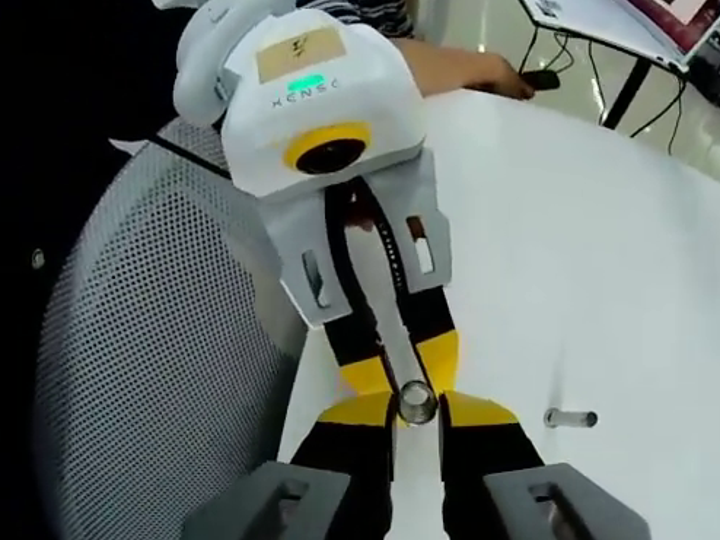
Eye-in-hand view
1. Depth reading at point (x=612, y=451)?
16.5 cm
2. how far between point (x=612, y=451) and point (x=567, y=120)
41.6 cm
3. What distance separates point (x=510, y=202) from the camera?
27.9 cm
